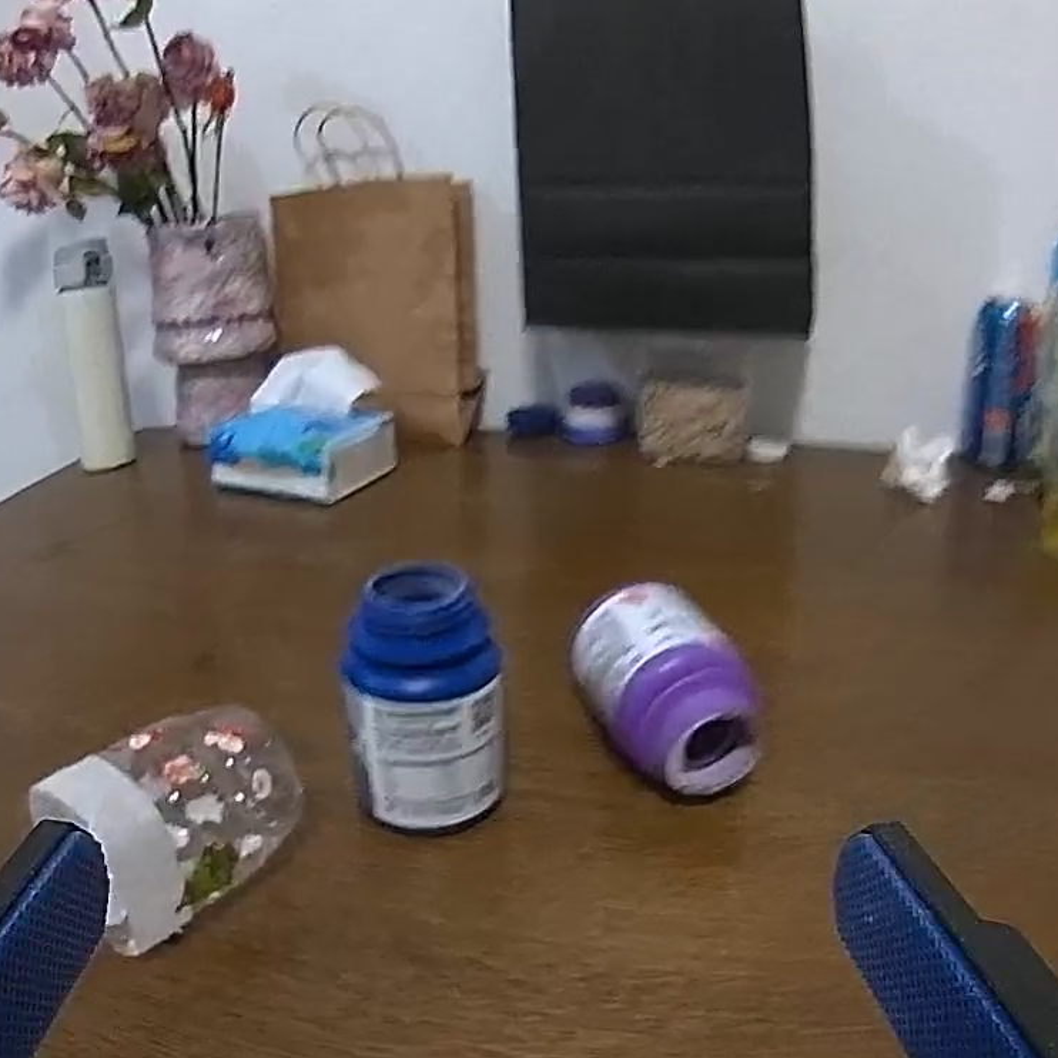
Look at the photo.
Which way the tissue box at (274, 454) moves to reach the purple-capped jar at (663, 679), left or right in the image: right.
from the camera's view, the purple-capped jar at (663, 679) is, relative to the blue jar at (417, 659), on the right.
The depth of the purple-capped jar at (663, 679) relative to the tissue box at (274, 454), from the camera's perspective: closer.
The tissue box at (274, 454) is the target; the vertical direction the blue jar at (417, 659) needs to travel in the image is up.
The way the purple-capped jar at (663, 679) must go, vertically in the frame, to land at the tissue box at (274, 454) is up.
